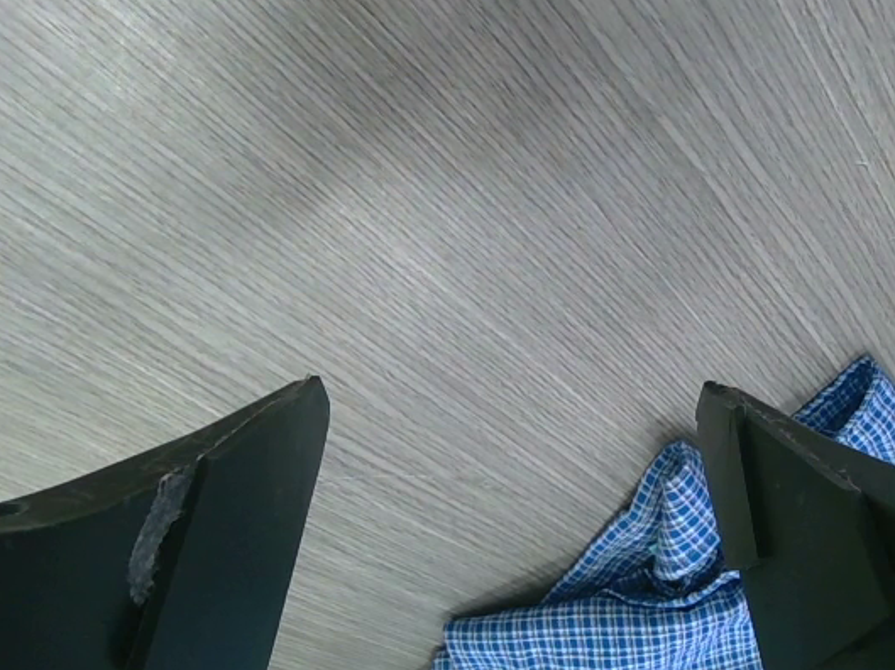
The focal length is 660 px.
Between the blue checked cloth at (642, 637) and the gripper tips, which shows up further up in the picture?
The gripper tips.
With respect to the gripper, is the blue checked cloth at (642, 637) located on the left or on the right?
Right.
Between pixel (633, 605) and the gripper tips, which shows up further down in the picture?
Pixel (633, 605).
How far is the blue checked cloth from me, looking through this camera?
About 27.9 centimeters.
